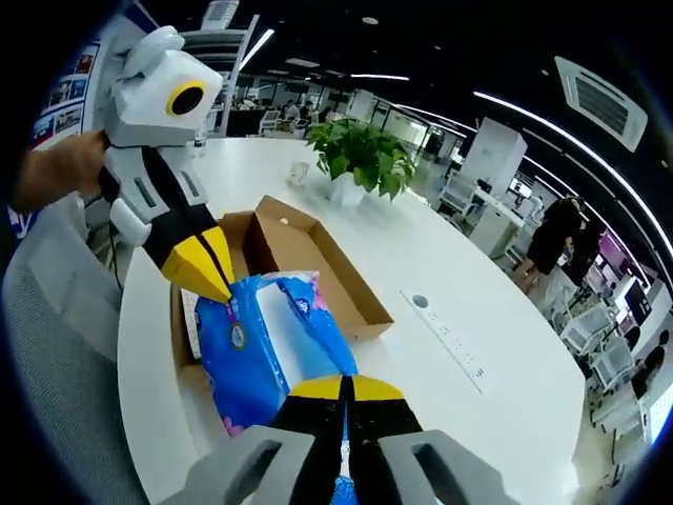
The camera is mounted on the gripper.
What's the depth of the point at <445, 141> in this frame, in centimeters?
484 cm.

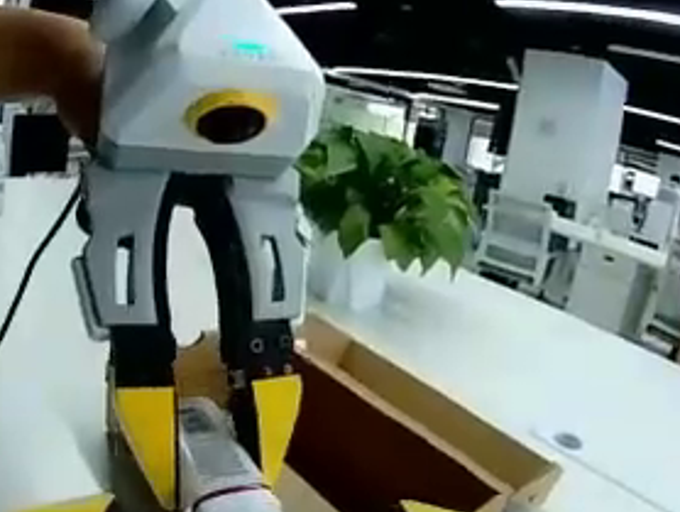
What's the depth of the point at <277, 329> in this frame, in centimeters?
20 cm.

